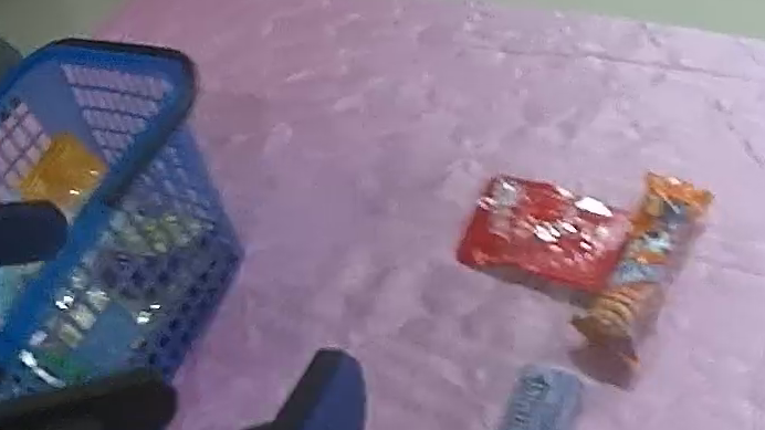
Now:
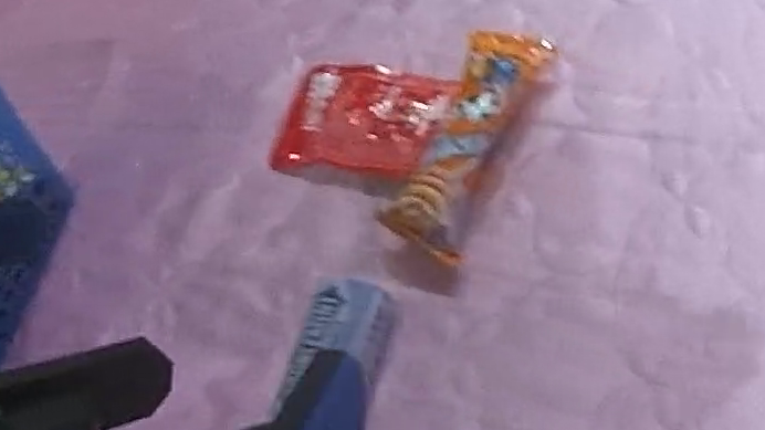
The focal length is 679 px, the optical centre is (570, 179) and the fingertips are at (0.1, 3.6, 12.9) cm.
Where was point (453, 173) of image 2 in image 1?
[640, 294]
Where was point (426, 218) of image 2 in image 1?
[616, 328]
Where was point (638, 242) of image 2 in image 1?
out of view
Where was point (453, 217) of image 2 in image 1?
[635, 329]
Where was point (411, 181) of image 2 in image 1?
[603, 296]
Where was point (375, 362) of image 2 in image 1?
out of view
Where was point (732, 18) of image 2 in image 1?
out of view
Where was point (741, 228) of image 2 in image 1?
out of view
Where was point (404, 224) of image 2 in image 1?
[596, 331]
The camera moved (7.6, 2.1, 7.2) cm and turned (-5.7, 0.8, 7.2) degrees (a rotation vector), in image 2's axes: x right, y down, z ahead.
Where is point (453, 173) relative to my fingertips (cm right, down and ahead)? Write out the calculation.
Match in image 1: (640, 294)
Lens distortion: small
With the camera's turn undone = (640, 294) rotated by (5.7, -0.8, -7.2) degrees = (639, 217)
Shift in x = 639 − 453 = 186 px
Pixels from centre = 639 − 570 = 69 px
Depth = (focal length × move right − pixels from centre × move ahead) / shift = (679 × 7.6 − 69 × 7.2) / 186 = (5160.4 − 496.8) / 186 = 4663.6 / 186 = 25.1 cm
Right of the camera = (x − centre x) × depth / focal length = (453 − 570) × 25.1 / 679 = -4.3 cm
Down from the camera = (y − centre y) × depth / focal length = (173 − 179) × 25.1 / 679 = -0.2 cm
From the fingertips = (right, down, depth) − fingertips = (-4.3, -0.2, 25.1) − (0.1, 3.6, 12.9) = (-4.4, -3.8, 12.2) cm
Between the fingers? no
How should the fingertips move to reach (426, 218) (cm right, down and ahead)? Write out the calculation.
Match in image 1: (616, 328)
Lens distortion: small
With the camera's turn undone = (616, 328) rotated by (5.7, -0.8, -7.2) degrees = (620, 252)
Shift in x = 620 − 426 = 194 px
Pixels from centre = 620 − 570 = 50 px
Depth = (focal length × move right − pixels from centre × move ahead) / shift = (679 × 7.6 − 50 × 7.2) / 194 = (5160.4 − 360) / 194 = 4800.4 / 194 = 24.7 cm
Right of the camera ≈ -5.4 cm
Down from the camera ≈ 1.4 cm
From the fingertips = (right, down, depth) − fingertips = (-5.4, 1.4, 24.7) − (0.1, 3.6, 12.9) = (-5.5, -2.2, 11.8) cm
Between the fingers? no
